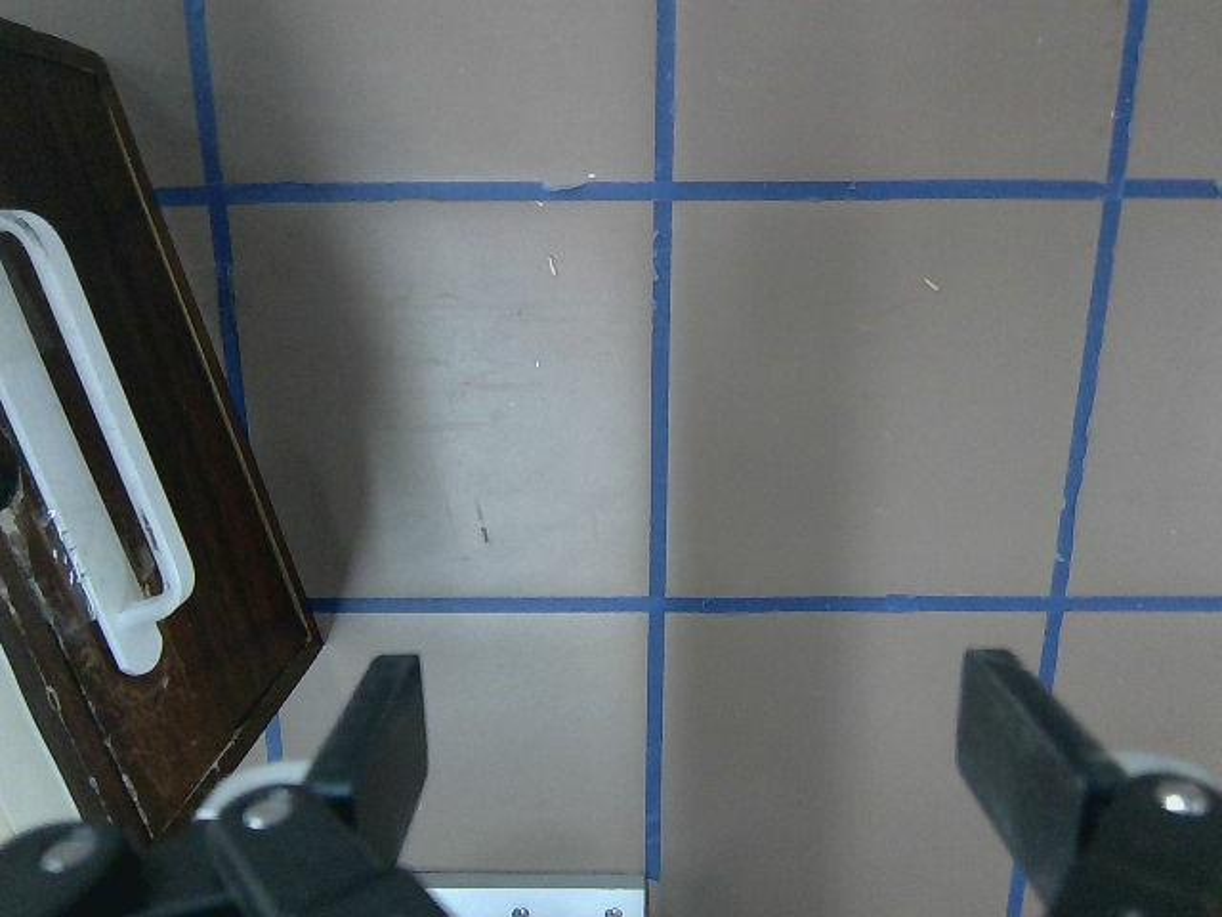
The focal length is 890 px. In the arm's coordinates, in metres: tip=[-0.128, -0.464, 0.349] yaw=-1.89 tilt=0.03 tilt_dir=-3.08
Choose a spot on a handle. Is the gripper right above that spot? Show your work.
Handle: at (125, 612)
Spot straight below the gripper: (654, 380)
Gap right in the picture ≈ -0.212 m
Gap up in the picture ≈ -0.063 m
Picture right, in the arm's axes = (cos(yaw), sin(yaw)) = (cos(-1.89), sin(-1.89)) = (-0.314, -0.949)
Picture up, in the arm's axes = (-sin(yaw), cos(yaw)) = (0.949, -0.314)
Move = gap right × picture right + gap up × picture up = -0.212 × (-0.314, -0.949) + (-0.063) × (0.949, -0.314) = (0.007, 0.221) m
Goal = tip + move = (-0.128, -0.464) + (0.007, 0.221) = (-0.121, -0.243) m
Distance to move = √(0.007² + 0.221²) = 0.221 m
Lined up (within 0.02 m)? 0.221 ≥ 0.02, so no
